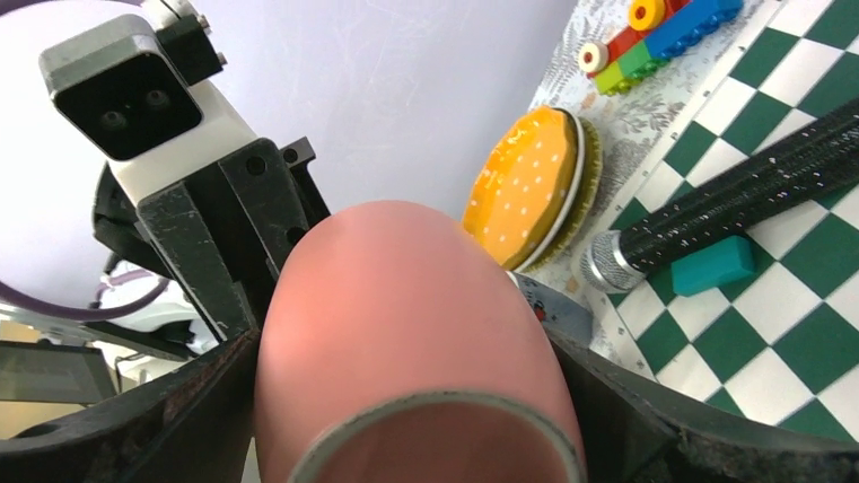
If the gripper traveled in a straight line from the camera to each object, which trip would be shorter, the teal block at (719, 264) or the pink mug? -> The pink mug
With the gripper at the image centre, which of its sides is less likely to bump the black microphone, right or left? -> Left
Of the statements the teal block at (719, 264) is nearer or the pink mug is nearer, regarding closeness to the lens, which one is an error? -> The teal block is nearer
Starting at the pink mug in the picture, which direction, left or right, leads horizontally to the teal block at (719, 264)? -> Right
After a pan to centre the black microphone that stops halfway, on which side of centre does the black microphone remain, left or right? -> Right
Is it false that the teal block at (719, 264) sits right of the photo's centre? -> No
